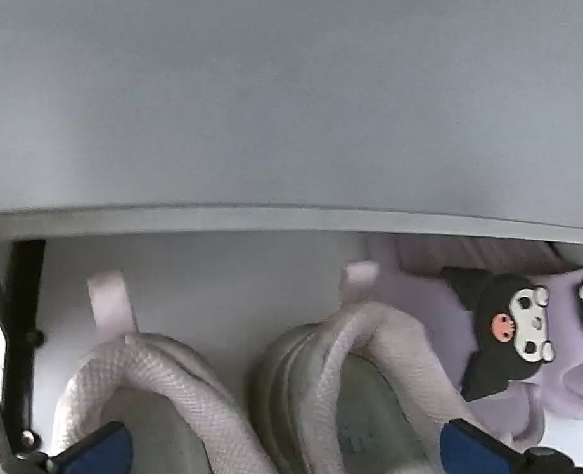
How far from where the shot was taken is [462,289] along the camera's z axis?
0.279m

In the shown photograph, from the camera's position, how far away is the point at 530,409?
277 millimetres

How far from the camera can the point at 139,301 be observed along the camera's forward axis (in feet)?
0.930

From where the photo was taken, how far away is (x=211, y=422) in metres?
0.160

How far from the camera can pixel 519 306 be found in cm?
27.4

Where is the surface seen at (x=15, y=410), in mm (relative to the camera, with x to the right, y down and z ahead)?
(-154, 90, 217)

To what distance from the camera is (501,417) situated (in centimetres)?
26.7

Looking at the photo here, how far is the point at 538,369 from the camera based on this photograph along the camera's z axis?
0.264 metres

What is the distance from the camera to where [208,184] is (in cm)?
9.2

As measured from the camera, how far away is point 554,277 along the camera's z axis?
30.1 cm
